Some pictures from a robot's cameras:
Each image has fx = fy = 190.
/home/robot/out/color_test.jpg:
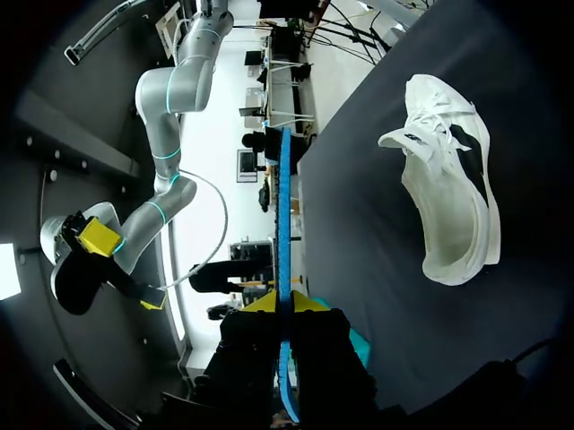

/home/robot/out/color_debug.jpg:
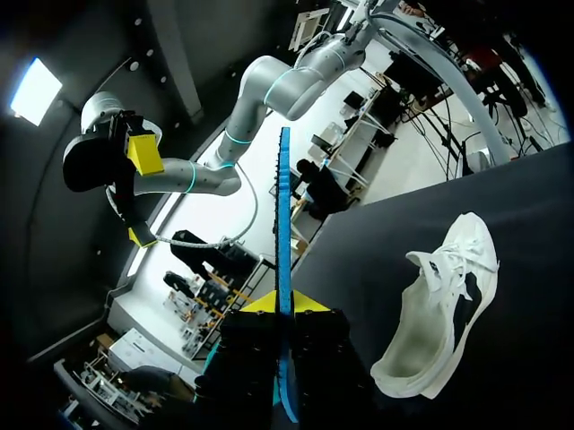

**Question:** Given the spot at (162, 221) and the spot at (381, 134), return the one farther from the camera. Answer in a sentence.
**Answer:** That would be the spot at (381, 134).

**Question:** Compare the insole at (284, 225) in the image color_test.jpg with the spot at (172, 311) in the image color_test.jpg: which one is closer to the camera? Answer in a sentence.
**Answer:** The insole at (284, 225) in the image color_test.jpg is nearer the lens.

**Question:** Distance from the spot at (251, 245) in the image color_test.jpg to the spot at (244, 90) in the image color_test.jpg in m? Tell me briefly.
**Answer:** 3.12 m or so.

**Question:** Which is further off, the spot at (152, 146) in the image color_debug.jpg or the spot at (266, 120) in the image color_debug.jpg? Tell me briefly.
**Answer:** the spot at (266, 120) in the image color_debug.jpg

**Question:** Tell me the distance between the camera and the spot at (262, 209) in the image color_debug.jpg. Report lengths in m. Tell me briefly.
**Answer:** 3.28 m from the camera.

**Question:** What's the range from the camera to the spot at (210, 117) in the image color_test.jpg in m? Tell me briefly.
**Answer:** Roughly 3.11 m from the viewpoint.

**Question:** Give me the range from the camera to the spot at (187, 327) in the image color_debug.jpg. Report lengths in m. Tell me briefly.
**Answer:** 2.89 m or so.

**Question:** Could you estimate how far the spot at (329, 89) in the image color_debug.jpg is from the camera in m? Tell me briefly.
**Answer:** 3.70 m or so.

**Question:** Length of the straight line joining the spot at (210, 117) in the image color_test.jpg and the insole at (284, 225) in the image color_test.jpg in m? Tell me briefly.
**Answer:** About 3.90 m.

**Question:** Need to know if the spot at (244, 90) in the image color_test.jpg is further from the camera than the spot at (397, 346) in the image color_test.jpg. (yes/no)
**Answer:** Yes.

